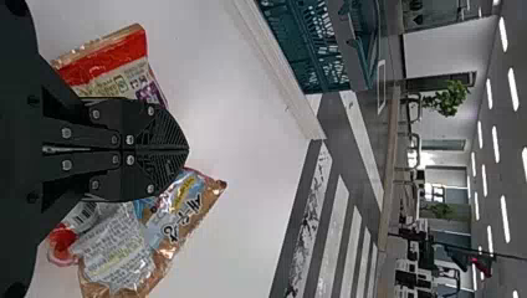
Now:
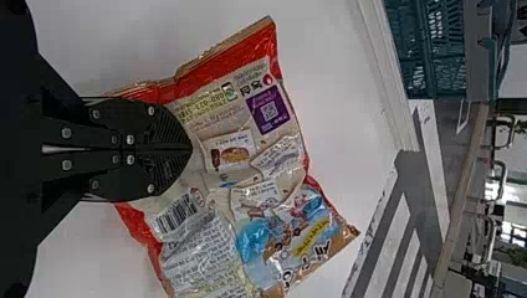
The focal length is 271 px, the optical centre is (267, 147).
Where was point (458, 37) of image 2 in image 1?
[333, 39]
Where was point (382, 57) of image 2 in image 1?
[273, 61]
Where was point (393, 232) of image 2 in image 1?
[336, 213]
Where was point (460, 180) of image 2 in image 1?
[387, 155]
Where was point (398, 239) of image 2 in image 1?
[341, 218]
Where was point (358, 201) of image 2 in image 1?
[273, 194]
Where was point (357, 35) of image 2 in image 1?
[244, 44]
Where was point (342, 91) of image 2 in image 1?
[237, 97]
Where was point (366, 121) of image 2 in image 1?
[268, 120]
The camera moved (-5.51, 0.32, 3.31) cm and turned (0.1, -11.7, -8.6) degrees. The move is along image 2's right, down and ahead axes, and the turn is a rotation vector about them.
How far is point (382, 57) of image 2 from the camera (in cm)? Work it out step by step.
Same point in image 1: (273, 61)
Lens distortion: small
With the camera's turn undone = (273, 61) rotated by (-0.1, 11.7, 8.6) degrees = (343, 65)
Disparity in x = 343 − 382 = -39 px
Pixels from centre = 343 − 267 = 76 px
Depth = (focal length × move right − pixels from centre × move ahead) / disparity = (271 × (-5.51) − 76 × 3.31) / (-39) = (-1493.21 − 251.56) / (-39) = -1744.77 / (-39) = 44.7 cm
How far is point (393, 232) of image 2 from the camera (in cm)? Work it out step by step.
Same point in image 1: (336, 213)
Lens distortion: small
With the camera's turn undone = (336, 213) rotated by (-0.1, 11.7, 8.6) degrees = (387, 233)
Disparity in x = 387 − 393 = -6 px, too small to triangulate
Depth by eye ≈ 285.0 cm
